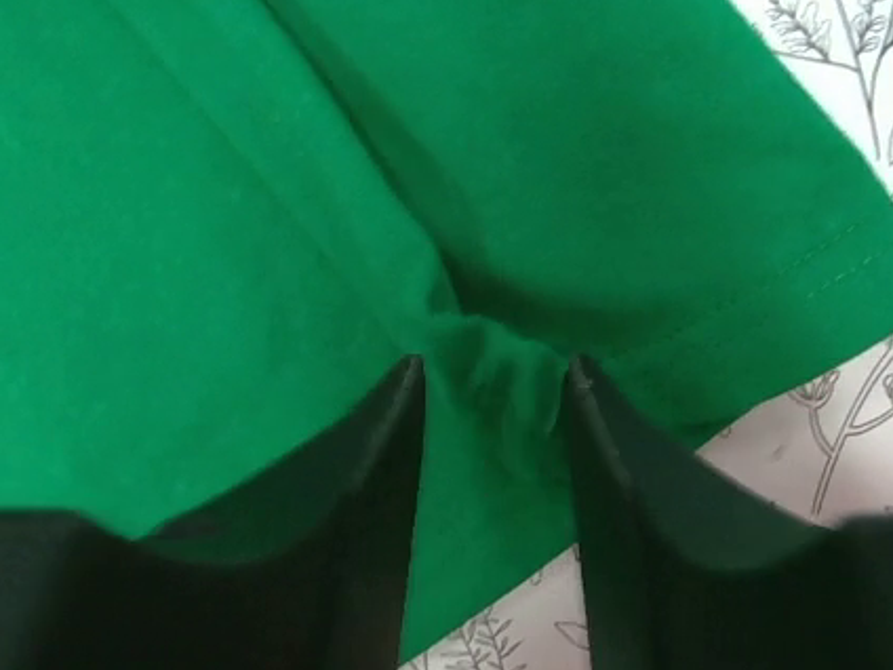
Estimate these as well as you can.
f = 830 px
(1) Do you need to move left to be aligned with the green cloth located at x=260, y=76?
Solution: Yes
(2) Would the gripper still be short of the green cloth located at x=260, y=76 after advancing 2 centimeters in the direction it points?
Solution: Yes
